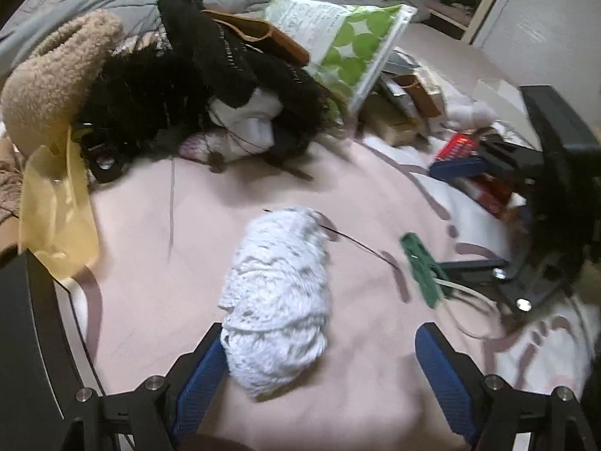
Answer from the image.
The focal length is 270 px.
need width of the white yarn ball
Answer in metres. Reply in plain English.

roughly 0.052 metres

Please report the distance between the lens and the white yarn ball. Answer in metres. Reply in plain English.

Its depth is about 0.107 metres.

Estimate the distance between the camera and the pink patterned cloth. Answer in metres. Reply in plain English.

Looks like 0.109 metres.

